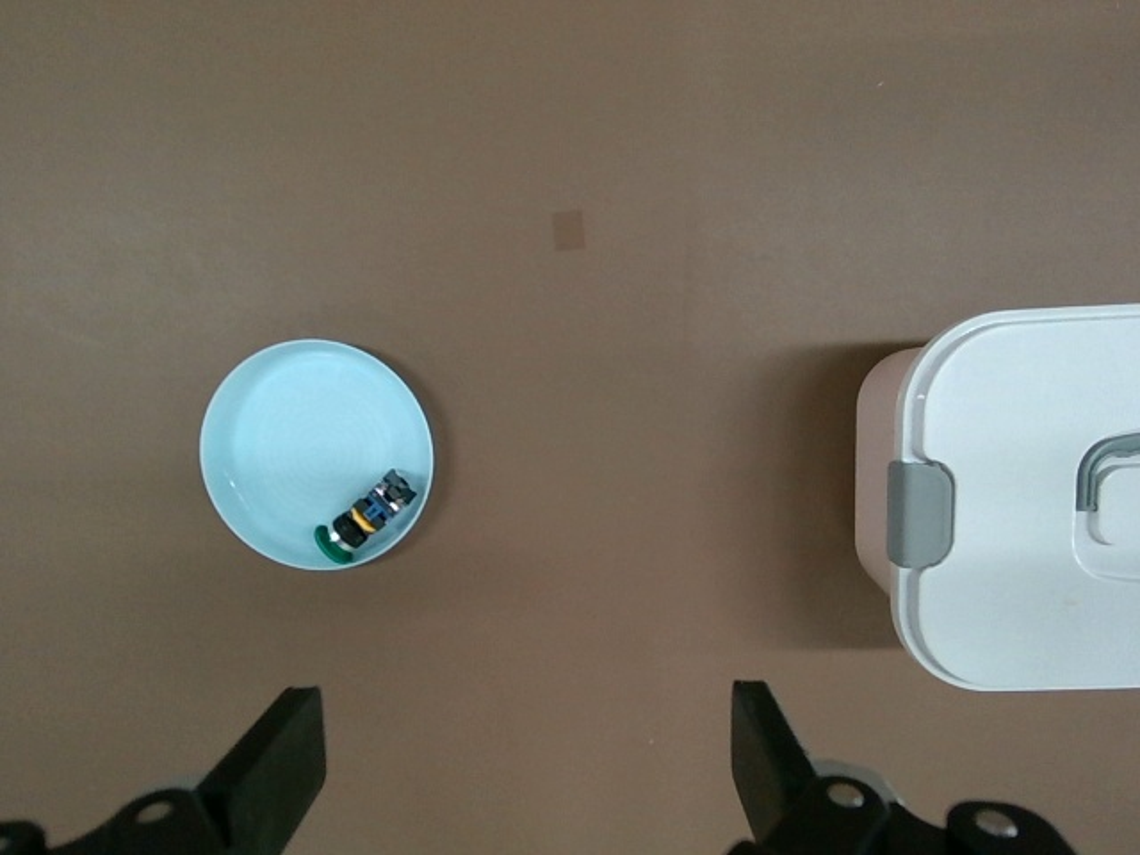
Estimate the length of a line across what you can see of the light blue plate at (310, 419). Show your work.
Actual span ≈ 18.6 cm
Opposite edges: (200, 455), (431, 455)
Span in pixels = 431 − 200 = 231 px
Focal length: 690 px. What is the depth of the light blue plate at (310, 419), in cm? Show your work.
Distance = focal length × actual span / span in pixels = 690 × 18.6 / 231 = 55.6 cm
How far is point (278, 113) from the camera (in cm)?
53.2
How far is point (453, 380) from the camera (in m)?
0.557
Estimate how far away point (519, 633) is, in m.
0.581
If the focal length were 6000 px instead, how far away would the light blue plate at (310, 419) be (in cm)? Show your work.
Distance = focal length × actual span / span in pixels = 6000 × 18.6 / 231 = 483.1 cm
